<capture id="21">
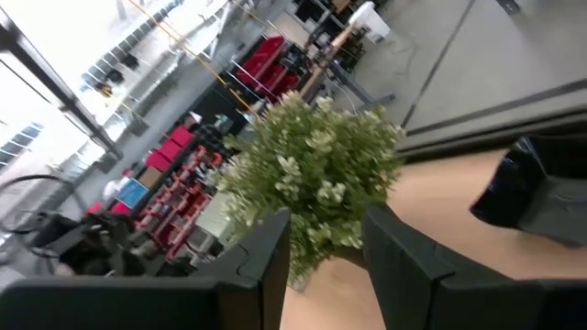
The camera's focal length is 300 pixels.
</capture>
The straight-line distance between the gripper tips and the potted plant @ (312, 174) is 5.7 in.
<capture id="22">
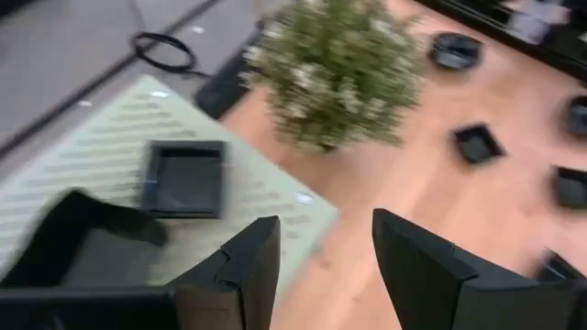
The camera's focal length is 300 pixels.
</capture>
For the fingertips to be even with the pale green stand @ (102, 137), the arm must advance 6.0 in.
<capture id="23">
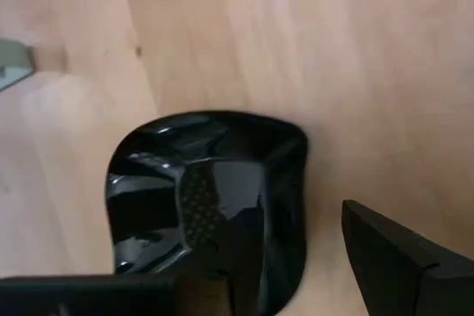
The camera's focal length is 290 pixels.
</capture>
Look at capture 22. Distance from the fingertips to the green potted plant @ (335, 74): 7.4 in.
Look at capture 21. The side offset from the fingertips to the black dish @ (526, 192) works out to 7.4 in to the right.
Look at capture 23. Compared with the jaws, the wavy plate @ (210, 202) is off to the left.
